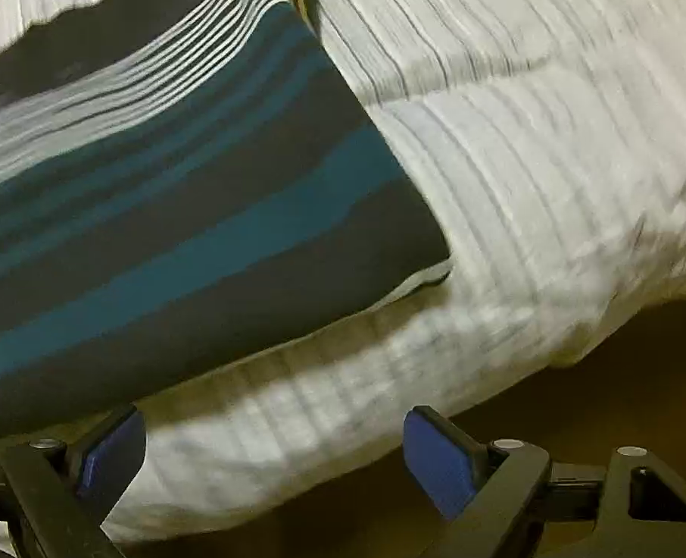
Point column 351, row 273 — depth?
Options: 26.1 cm | 106.1 cm | 52.6 cm | 12.9 cm
26.1 cm
What is the distance between the camera and the bedspread located at column 573, row 149?
Options: 33.3 cm | 7.0 cm | 15.3 cm | 72.6 cm
33.3 cm
How far is point column 369, row 319 from me, looking through this camera?
Options: 61.0 cm | 132.7 cm | 12.9 cm | 28.1 cm
28.1 cm
